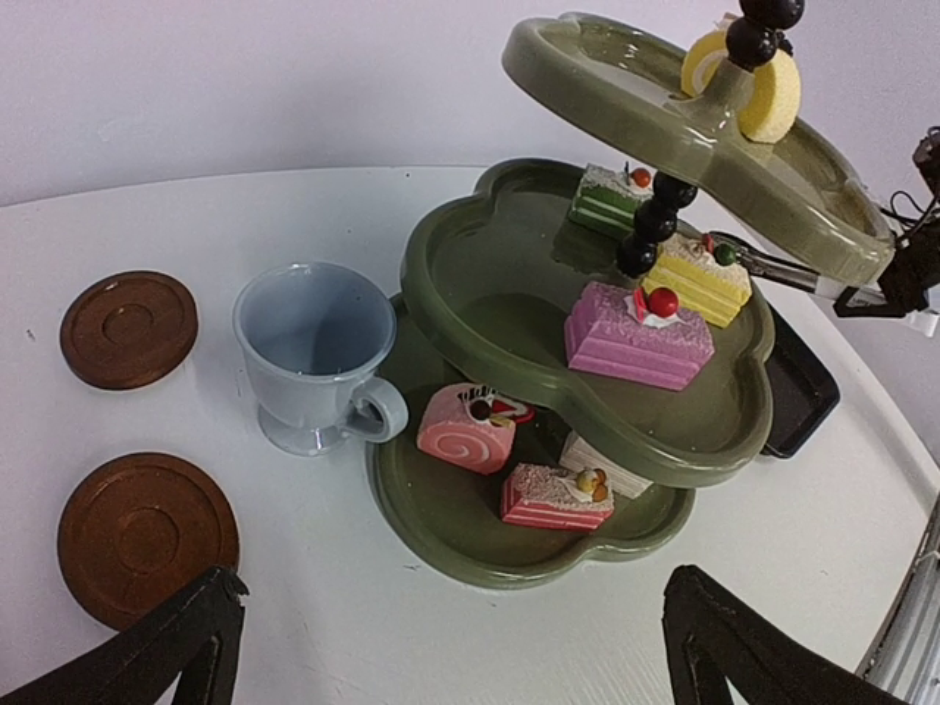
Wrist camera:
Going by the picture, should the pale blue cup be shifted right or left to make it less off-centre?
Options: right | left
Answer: right
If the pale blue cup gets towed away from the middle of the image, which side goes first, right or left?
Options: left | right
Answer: left
